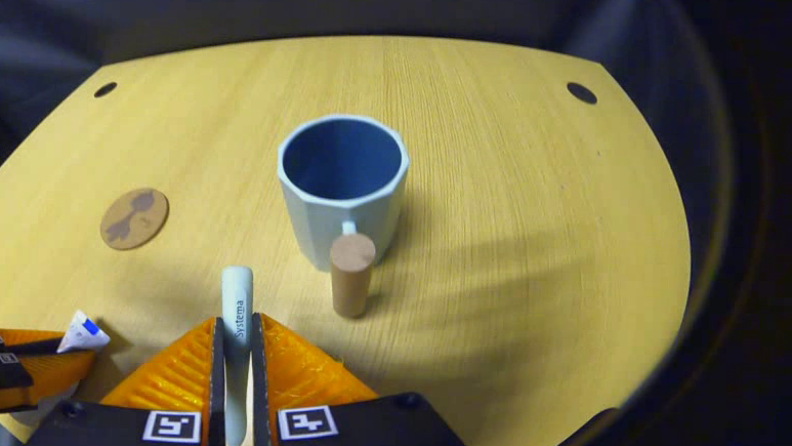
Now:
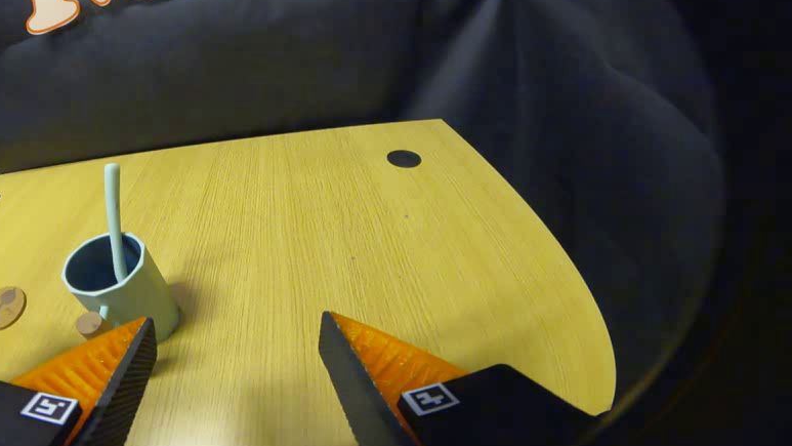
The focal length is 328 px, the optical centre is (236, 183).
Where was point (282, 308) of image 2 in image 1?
[505, 233]
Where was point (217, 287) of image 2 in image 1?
[431, 201]
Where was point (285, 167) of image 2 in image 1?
[472, 76]
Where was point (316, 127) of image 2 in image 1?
[486, 43]
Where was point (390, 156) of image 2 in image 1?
[570, 87]
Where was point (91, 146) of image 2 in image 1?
[230, 30]
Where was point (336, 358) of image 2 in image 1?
on the gripper
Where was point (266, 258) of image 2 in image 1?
[482, 172]
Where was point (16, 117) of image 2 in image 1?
[140, 3]
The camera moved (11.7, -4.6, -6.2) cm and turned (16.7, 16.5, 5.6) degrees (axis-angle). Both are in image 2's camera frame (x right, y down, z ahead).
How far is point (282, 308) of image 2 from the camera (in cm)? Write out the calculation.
Match in image 1: (505, 233)
Lens distortion: too large to triangulate
Estimated depth ~ 29.3 cm
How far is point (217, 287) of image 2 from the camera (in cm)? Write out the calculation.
Match in image 1: (431, 201)
Lens distortion: too large to triangulate
Estimated depth ~ 33.0 cm
